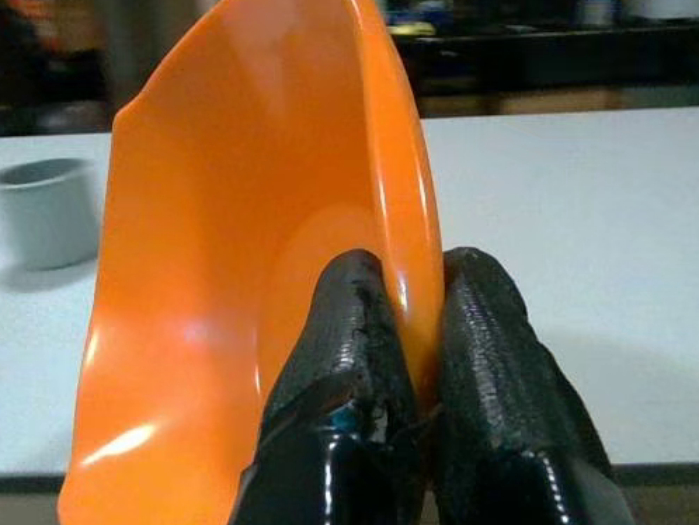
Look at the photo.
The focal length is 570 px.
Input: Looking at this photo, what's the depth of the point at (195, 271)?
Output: 22.4 centimeters
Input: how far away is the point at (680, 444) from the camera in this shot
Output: 28.2 centimeters
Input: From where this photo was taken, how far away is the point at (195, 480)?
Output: 20.4 centimeters
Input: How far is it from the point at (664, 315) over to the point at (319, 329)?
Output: 37.3 centimeters
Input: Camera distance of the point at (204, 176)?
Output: 21.0 centimeters
